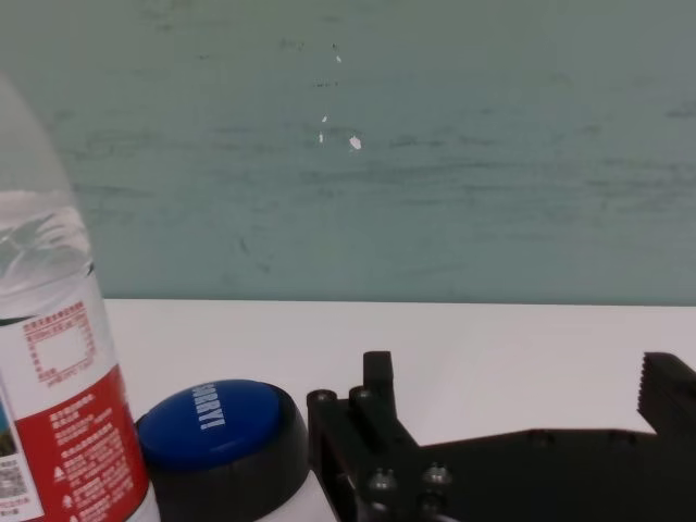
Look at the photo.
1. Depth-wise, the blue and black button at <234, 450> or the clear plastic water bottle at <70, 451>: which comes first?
The clear plastic water bottle
